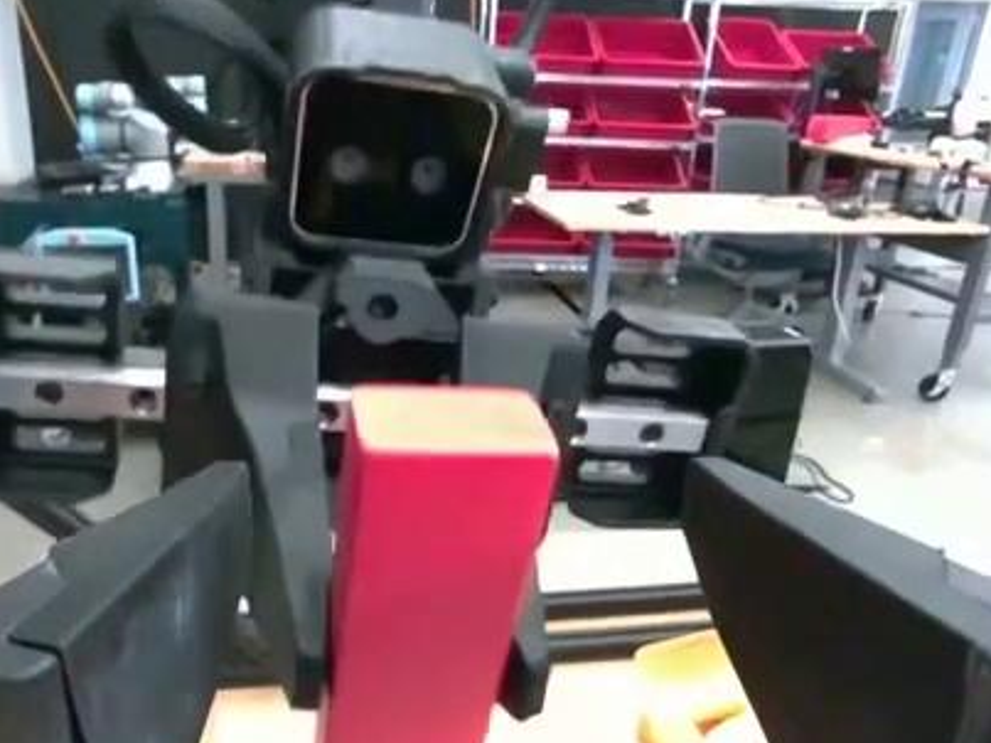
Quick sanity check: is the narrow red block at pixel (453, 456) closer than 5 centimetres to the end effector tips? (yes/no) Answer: Yes.
